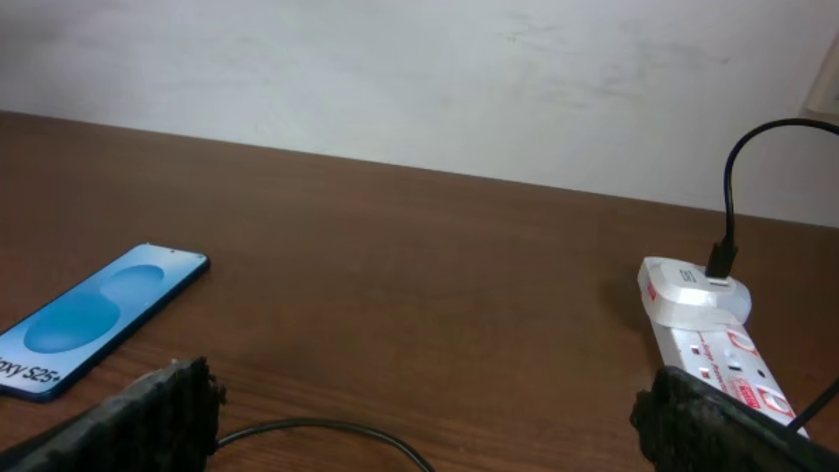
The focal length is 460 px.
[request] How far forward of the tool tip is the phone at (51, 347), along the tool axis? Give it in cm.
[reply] The phone at (51, 347) is 16.4 cm ahead.
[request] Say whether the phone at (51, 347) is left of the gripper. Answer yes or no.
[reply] yes
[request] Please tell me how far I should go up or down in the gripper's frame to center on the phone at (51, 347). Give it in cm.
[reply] It's 13.3 cm down in the gripper's frame.
